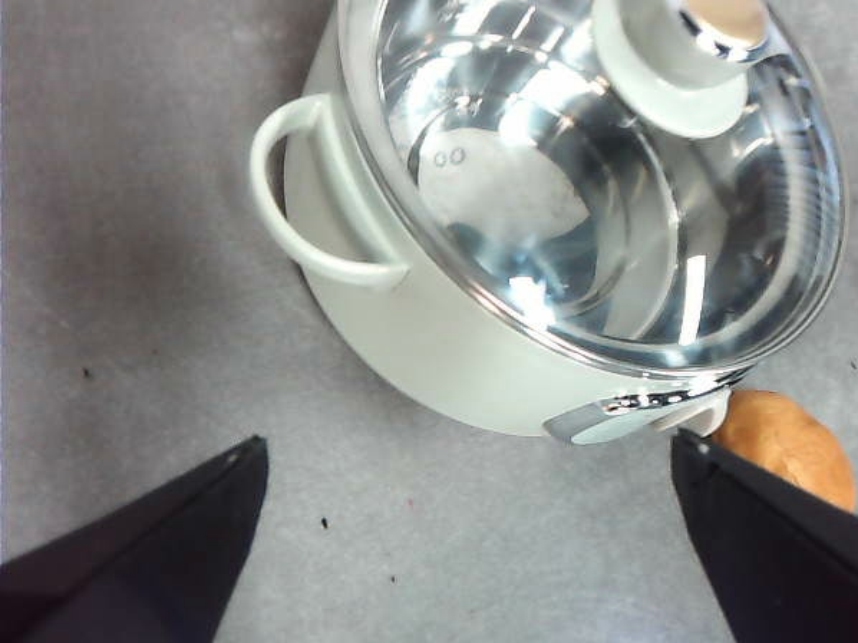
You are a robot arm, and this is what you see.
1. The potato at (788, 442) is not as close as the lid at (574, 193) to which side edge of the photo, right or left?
left
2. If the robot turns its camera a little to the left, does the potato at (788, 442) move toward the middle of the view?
no
